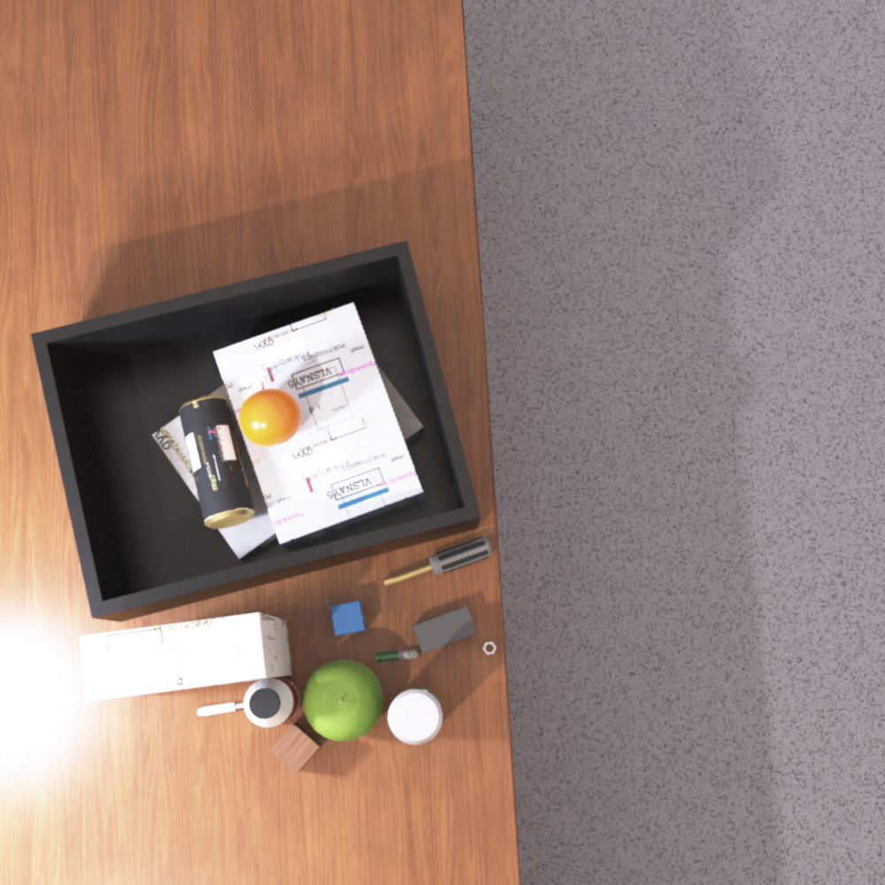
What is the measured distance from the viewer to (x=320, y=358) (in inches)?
54.80

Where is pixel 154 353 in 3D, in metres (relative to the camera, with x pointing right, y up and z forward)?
(-0.323, 0.100, 1.454)

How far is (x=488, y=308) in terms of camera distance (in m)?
2.10

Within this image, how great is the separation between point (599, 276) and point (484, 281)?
0.19 m

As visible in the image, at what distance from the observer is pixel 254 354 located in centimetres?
139.2

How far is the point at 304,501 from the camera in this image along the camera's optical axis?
4.482 feet

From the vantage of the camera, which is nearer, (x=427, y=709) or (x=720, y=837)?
(x=427, y=709)

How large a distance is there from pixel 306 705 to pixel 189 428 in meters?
0.31

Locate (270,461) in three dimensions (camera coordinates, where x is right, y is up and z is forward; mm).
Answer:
(-182, -20, 1373)

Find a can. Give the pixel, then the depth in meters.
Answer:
(216,462), 1.342 meters

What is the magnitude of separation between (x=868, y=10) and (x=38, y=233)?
1.46 meters

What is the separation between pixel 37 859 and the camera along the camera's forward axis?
136.5cm

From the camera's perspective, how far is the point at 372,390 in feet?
4.55

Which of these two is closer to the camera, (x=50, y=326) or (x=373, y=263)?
(x=373, y=263)

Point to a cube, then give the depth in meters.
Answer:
(348, 618), 1.377 meters

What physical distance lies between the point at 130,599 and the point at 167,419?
235 mm

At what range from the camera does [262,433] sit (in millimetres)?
1322

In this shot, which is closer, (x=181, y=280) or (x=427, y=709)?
(x=427, y=709)

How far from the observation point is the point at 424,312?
4.405 ft
